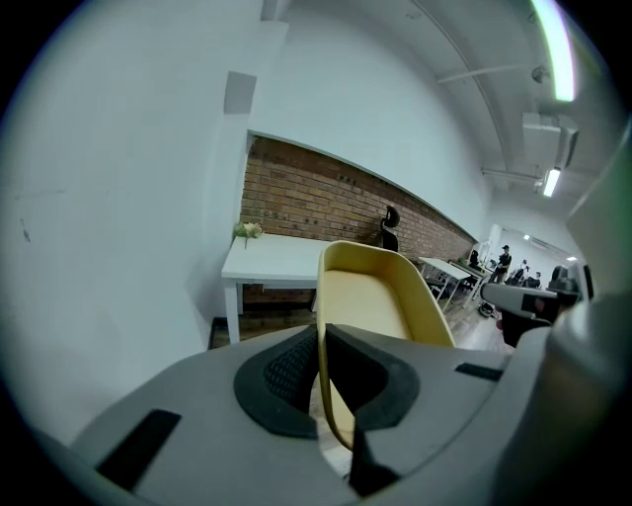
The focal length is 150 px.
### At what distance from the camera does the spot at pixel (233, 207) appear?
79.2 cm.

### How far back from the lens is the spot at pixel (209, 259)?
82.1 cm.

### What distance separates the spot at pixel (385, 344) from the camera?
6.9 cm.

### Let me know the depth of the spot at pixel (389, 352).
5.9 cm.

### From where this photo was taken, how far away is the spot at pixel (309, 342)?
8.9 cm.

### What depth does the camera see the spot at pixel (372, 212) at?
138.0 cm.

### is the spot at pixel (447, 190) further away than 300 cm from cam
No.

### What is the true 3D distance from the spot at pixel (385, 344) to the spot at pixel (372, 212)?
146.9 cm.

